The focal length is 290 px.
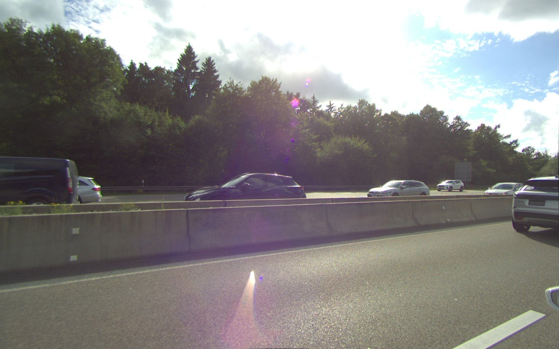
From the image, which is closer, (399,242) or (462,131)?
(399,242)

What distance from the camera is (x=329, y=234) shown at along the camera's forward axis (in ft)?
23.8

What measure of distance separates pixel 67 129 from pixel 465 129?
77442 millimetres

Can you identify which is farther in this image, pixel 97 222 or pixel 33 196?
pixel 33 196

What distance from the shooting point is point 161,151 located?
3241cm

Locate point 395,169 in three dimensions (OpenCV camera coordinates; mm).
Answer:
(25605, -1407, 64532)

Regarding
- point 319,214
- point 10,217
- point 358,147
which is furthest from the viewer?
point 358,147

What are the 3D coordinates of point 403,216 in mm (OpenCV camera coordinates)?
(3788, 1198, 8888)

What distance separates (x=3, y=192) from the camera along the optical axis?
350 inches

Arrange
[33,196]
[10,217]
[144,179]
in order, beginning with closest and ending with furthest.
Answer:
[10,217]
[33,196]
[144,179]

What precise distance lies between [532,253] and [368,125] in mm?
61468

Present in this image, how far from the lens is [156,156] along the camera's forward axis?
3100cm

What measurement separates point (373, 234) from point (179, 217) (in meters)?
4.86

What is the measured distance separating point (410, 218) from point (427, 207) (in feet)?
3.34

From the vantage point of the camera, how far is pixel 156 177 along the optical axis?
103ft

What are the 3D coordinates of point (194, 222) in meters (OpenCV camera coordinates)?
(-1.76, 0.88, 5.75)

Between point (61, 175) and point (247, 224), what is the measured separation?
760 cm

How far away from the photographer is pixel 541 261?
5.34 metres

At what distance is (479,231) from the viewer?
8.19 m

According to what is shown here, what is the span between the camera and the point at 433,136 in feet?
230

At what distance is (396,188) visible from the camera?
60.2ft

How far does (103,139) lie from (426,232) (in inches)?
1169

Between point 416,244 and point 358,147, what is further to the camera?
point 358,147
